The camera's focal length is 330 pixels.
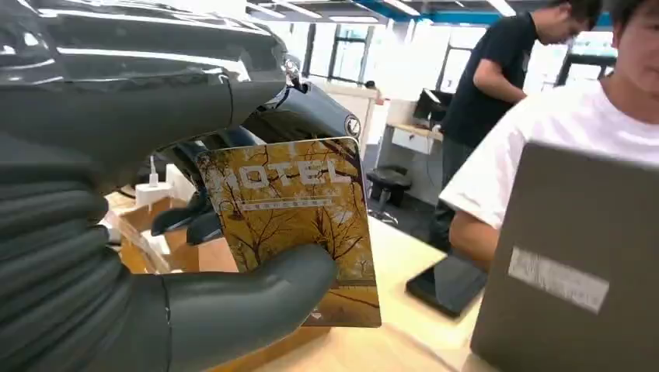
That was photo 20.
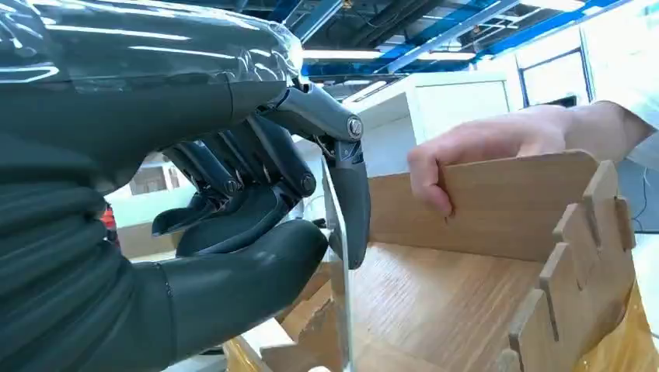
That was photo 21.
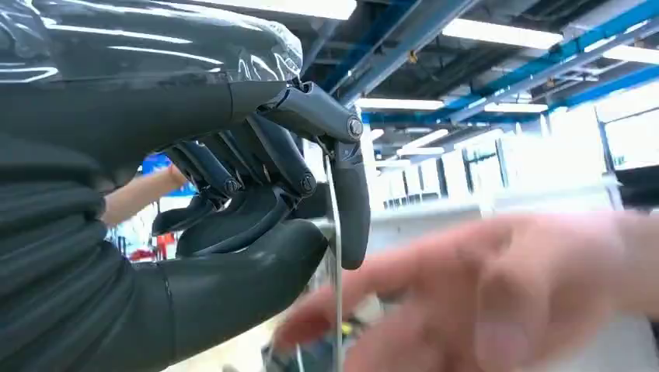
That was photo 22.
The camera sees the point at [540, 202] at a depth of 33.8 cm.
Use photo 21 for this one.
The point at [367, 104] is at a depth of 47.8 cm.
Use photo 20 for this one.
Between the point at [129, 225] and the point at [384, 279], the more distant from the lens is the point at [384, 279].
